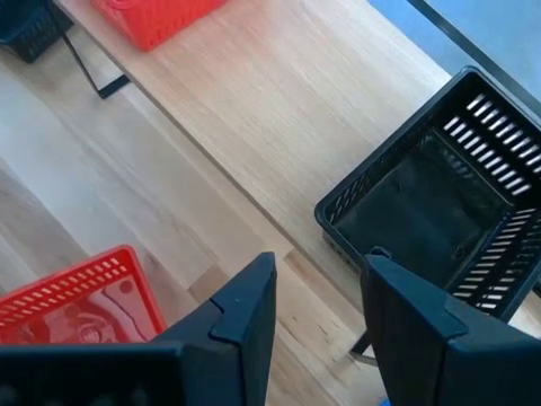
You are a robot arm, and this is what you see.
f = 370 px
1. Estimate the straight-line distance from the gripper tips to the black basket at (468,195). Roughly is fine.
21 cm
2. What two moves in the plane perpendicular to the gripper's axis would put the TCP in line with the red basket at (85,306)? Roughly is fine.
left 19 cm, down 15 cm
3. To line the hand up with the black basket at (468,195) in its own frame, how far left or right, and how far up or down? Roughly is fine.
right 12 cm, down 3 cm
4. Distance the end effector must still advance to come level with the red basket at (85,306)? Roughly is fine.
18 cm
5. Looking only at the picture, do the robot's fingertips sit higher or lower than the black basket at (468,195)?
lower
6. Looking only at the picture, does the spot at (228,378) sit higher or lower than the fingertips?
lower
